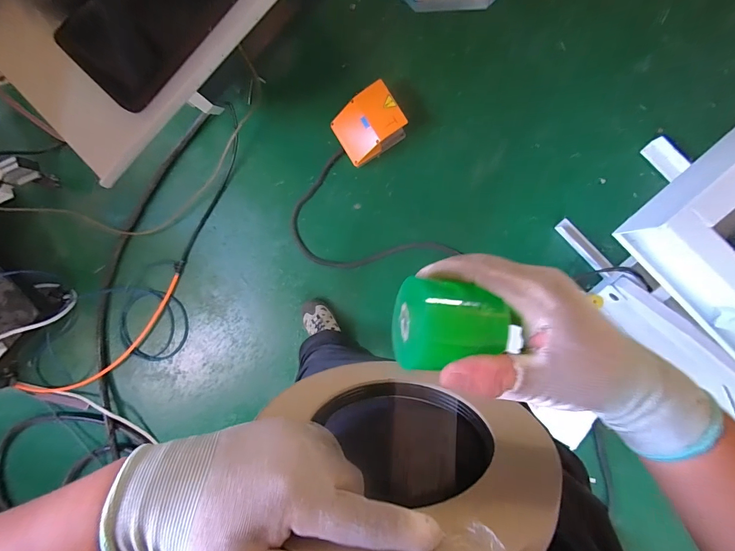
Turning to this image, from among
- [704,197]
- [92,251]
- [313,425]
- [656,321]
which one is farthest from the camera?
[92,251]

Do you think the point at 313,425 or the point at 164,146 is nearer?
the point at 313,425

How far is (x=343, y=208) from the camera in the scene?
135.6 centimetres

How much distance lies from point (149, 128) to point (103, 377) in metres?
1.58

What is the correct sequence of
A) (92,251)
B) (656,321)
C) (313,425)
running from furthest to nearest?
(92,251) > (656,321) > (313,425)

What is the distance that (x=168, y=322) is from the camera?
4.668ft

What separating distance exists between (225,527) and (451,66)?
1.53 m

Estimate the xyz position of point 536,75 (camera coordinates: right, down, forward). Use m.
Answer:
(0.604, -0.715, 1.287)

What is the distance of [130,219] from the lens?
1368 millimetres

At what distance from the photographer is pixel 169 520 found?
0.20 metres

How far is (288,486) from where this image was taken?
0.20 m

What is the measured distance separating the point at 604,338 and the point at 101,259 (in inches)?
68.80

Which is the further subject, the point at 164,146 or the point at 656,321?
the point at 164,146

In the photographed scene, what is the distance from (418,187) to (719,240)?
3.067 ft

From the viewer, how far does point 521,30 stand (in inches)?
49.67

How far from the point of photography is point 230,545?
0.609 ft

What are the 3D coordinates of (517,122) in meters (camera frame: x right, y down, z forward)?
(0.555, -0.564, 1.330)

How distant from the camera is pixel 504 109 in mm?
1343

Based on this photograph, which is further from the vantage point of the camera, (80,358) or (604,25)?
(80,358)

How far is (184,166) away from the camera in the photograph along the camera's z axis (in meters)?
1.38

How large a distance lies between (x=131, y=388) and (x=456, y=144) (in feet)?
5.26

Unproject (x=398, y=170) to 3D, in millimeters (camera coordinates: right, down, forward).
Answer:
(116, -389, 1331)

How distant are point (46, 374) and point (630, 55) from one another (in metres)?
2.58
